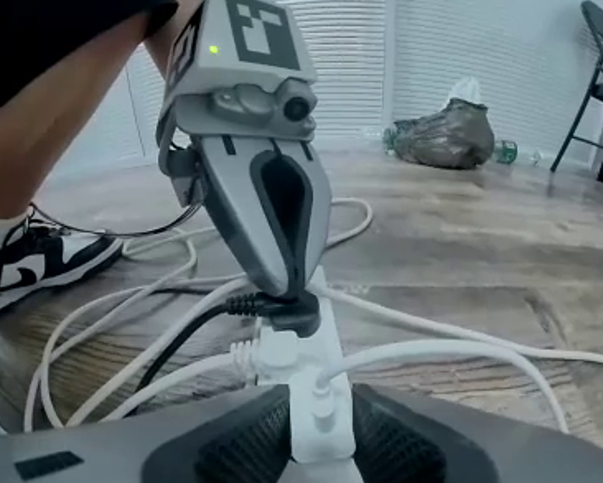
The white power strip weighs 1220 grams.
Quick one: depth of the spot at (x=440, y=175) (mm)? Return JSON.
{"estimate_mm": 607}

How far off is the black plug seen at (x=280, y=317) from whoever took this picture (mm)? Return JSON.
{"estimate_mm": 155}

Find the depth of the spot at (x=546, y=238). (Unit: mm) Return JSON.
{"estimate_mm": 308}

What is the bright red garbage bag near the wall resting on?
The floor, but the bag is dark grey

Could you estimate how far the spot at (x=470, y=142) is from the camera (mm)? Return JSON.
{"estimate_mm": 629}

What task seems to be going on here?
Plugging or unplugging a power strip's cords

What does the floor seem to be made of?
The floor looks like it is made of wood or wood-style planks.

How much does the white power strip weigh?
The white power strip weighs 1220 grams.

